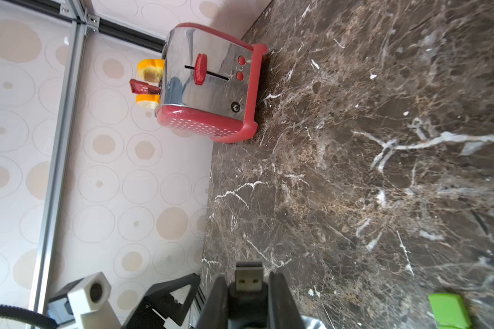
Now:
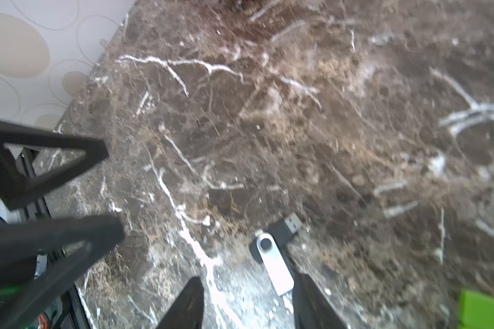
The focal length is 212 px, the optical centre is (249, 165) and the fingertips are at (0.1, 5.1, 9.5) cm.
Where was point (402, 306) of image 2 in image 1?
[405, 320]
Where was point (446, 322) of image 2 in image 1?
[435, 324]
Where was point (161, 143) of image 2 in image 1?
[247, 246]
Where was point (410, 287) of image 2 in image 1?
[403, 302]
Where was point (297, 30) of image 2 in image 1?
[281, 140]
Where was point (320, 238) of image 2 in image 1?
[341, 282]
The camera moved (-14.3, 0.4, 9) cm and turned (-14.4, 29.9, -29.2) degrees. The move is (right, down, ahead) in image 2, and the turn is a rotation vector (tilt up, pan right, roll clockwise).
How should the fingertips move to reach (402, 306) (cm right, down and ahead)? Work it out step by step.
Match in image 1: (405, 320)
Lens distortion: small
Corrected for the turn = (405, 320) rotated by (14.4, -29.9, 29.2) degrees = (209, 256)
Shift in x = 209 − 402 = -193 px
Pixels from centre = 209 − 249 = -40 px
Depth = (focal length × move right − pixels from centre × move ahead) ÷ shift = (212 × (-14.3) − (-40) × 9) ÷ (-193) = (-3031.6 − (-360)) ÷ (-193) = -2671.6 ÷ (-193) = 13.8 cm
Right of the camera ≈ 10.1 cm
Down from the camera ≈ 8.6 cm
Offset = (right, down, depth) − fingertips = (10.1, 8.6, 13.8) − (0.1, 5.1, 9.5) = (10.0, 3.5, 4.3) cm
Would the fingertips close on that exact spot? no
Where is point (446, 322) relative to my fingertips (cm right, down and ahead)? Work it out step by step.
Match in image 1: (435, 324)
Lens distortion: small
Corrected for the turn = (435, 324) rotated by (14.4, -29.9, 29.2) degrees = (226, 262)
Shift in x = 226 − 446 = -220 px
Pixels from centre = 226 − 249 = -23 px
Depth = (focal length × move right − pixels from centre × move ahead) ÷ shift = (212 × (-14.3) − (-23) × 9) ÷ (-220) = (-3031.6 − (-207)) ÷ (-220) = -2824.6 ÷ (-220) = 12.8 cm
Right of the camera ≈ 12.0 cm
Down from the camera ≈ 8.9 cm
Offset = (right, down, depth) − fingertips = (12.0, 8.9, 12.8) − (0.1, 5.1, 9.5) = (11.9, 3.8, 3.3) cm
Would the fingertips close on that exact spot? no
